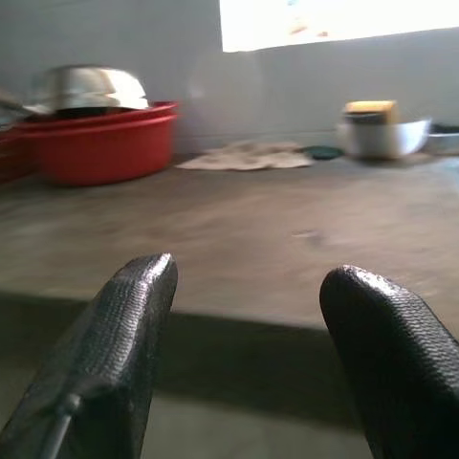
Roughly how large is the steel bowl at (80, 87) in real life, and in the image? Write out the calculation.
True span: about 17.5 cm
Opposite edges: (31, 89), (141, 85)
Apparent span = sqrt((141 - 31)^2 + (89 - 85)^2) = 110 px
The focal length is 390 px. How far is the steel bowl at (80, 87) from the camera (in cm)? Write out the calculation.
Depth = focal length * true span / apparent span = 390 * 17.5 / 110 = 62.0 cm
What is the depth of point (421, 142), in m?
0.616
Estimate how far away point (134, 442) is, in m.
0.064
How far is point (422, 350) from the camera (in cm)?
6.4
